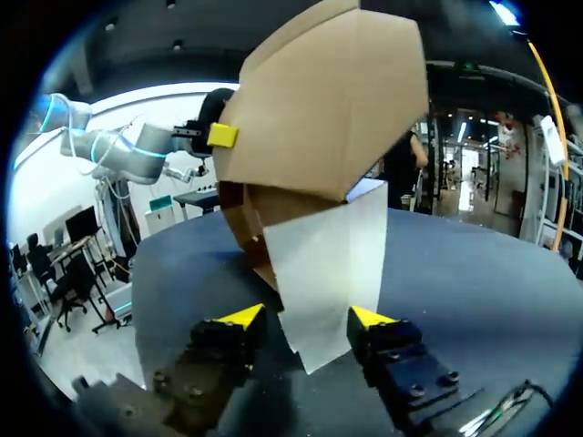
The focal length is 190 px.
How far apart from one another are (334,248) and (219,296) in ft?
0.685

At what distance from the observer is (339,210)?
0.085 m

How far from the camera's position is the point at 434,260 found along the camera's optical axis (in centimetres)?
26.7

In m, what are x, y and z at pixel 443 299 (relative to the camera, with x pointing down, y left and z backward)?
(0.083, -0.173, -0.182)

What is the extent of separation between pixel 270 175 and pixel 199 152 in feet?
0.683

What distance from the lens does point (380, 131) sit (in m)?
0.063

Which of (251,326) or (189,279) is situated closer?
(251,326)

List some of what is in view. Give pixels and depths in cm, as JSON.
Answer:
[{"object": "brown box", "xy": [328, 109], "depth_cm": 8.3}]

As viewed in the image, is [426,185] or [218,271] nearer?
[218,271]

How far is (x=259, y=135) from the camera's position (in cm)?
13.7

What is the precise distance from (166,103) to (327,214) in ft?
11.385

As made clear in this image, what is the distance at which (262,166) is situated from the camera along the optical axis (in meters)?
0.132

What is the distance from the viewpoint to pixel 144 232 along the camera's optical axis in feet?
6.833

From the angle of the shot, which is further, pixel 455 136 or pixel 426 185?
pixel 455 136

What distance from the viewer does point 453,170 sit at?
3.493 meters

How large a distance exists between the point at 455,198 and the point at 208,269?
4.856 m

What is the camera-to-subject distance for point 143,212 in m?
2.017

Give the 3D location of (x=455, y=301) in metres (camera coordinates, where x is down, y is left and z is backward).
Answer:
(0.085, -0.188, -0.173)
